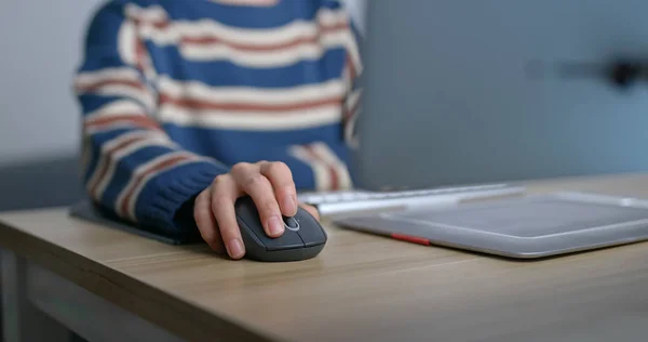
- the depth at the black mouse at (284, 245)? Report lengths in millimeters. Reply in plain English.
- Looking through the camera, the black mouse at (284, 245) is about 1088 millimeters away.
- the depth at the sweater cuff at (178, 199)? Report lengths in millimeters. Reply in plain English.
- Looking through the camera, the sweater cuff at (178, 199) is about 1195 millimeters away.
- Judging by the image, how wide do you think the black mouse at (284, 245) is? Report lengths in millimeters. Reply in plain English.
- In reality, the black mouse at (284, 245) is 61 millimeters wide.
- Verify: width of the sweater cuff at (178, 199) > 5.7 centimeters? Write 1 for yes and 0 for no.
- 1
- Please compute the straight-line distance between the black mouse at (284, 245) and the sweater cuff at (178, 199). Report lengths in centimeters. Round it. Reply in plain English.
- distance from the black mouse at (284, 245) to the sweater cuff at (178, 199) is roughly 17 centimeters
